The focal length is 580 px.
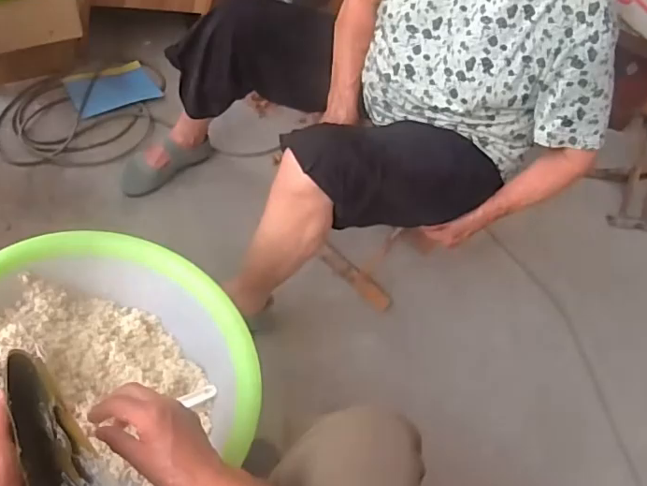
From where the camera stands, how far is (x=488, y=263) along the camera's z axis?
149.8 centimetres

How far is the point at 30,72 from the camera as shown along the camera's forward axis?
1.185m

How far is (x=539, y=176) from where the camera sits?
3.081 feet

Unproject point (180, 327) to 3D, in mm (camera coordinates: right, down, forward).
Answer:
(-178, 106, 700)

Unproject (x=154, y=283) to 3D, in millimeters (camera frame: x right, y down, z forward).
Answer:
(-209, 50, 692)

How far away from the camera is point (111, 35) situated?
1354mm

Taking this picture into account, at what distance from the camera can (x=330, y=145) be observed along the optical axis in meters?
0.753

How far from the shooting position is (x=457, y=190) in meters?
0.926

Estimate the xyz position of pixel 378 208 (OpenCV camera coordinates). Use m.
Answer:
(0.082, -0.050, 0.847)

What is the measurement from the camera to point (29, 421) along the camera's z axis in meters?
0.400

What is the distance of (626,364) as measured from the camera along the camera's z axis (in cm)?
142.9

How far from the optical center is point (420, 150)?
843 mm
